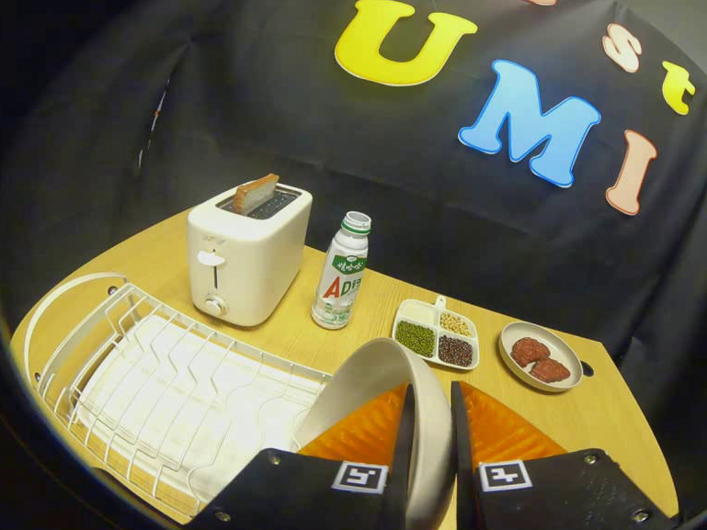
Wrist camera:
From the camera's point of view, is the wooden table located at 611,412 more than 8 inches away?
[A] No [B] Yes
B
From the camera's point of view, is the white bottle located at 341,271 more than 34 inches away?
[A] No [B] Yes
A
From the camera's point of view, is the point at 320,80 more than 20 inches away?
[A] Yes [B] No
A
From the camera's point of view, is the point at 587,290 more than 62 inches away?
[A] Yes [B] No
B
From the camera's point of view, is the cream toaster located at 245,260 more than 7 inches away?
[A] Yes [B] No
A
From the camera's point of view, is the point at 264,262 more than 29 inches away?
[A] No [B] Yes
A
